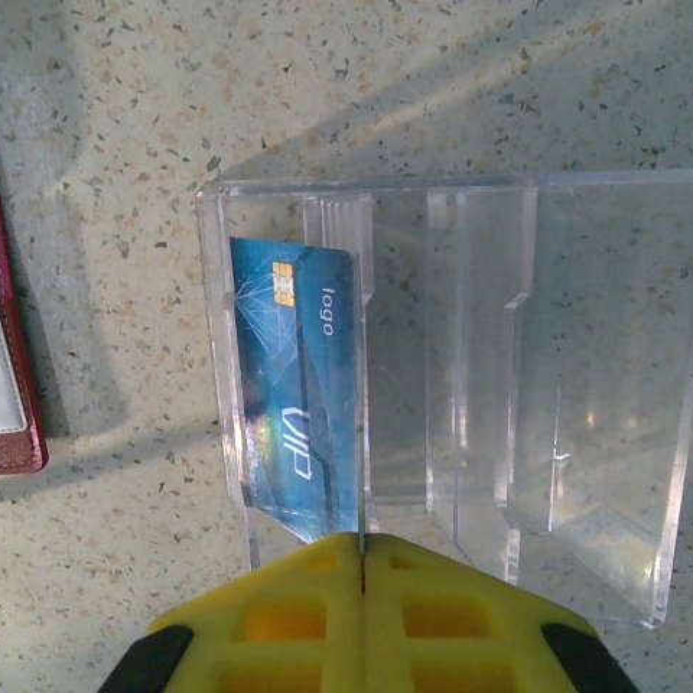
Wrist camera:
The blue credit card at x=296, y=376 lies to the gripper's left.
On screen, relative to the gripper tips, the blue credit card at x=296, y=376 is higher.
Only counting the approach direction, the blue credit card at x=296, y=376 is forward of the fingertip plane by 2.2 inches.
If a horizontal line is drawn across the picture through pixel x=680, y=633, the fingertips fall above it.
